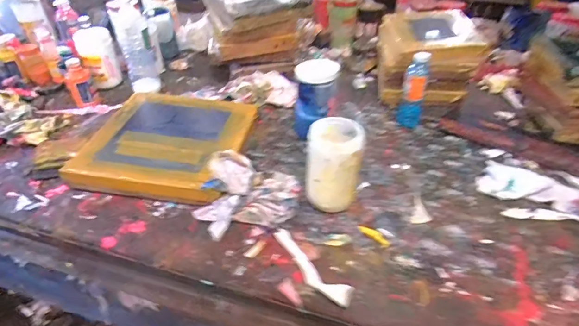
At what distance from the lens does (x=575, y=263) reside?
2.055ft

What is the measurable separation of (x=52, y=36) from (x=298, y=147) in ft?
2.844

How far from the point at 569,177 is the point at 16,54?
4.915 feet

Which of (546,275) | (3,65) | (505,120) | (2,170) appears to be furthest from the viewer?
(3,65)

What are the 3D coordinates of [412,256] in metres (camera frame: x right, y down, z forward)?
(0.213, 0.162, 0.629)

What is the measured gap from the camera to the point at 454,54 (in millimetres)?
914

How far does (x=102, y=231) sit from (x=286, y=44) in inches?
30.60

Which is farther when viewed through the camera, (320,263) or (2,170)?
(2,170)

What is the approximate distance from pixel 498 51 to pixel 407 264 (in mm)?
939

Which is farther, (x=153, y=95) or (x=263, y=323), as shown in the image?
(x=153, y=95)

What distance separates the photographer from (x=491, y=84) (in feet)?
3.617

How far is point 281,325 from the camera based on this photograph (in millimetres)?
535

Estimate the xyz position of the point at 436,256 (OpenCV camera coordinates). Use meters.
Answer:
(0.256, 0.164, 0.632)

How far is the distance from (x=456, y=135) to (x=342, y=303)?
0.561 m

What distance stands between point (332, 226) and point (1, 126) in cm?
82.8

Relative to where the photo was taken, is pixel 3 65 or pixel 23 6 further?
pixel 23 6

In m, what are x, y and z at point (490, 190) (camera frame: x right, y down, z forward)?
(0.420, 0.057, 0.757)

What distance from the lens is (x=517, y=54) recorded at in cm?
116.9

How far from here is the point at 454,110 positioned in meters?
1.068

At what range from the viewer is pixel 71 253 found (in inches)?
24.58

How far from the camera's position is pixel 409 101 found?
0.911 meters

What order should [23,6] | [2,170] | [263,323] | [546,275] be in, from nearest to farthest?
[263,323]
[546,275]
[2,170]
[23,6]

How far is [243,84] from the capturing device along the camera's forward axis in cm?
98.3
